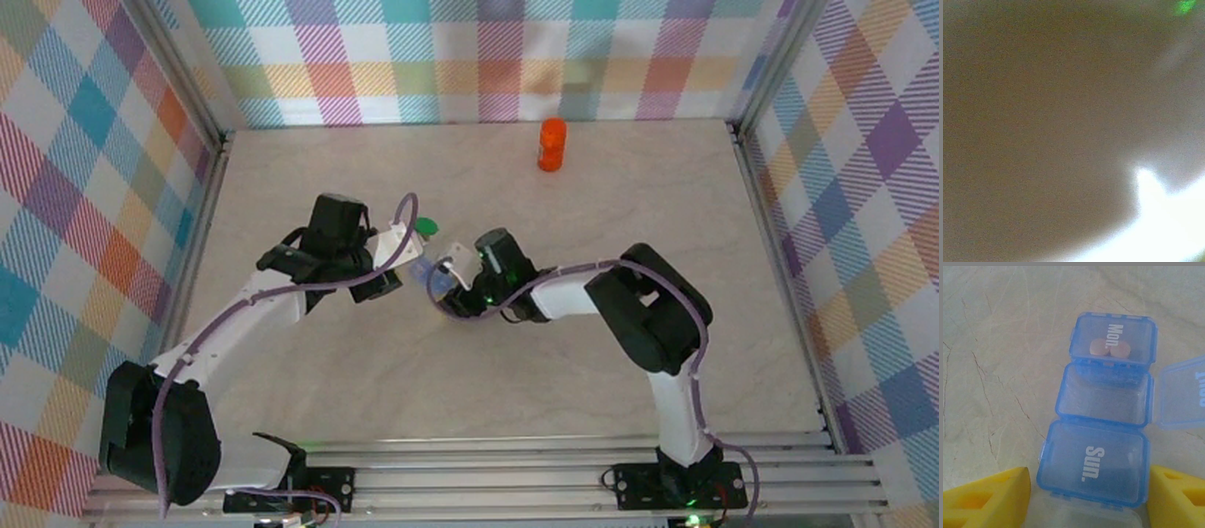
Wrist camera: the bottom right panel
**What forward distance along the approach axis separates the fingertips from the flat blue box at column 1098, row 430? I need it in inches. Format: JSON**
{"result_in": 0.4}

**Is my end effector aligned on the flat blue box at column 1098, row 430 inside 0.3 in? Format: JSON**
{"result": false}

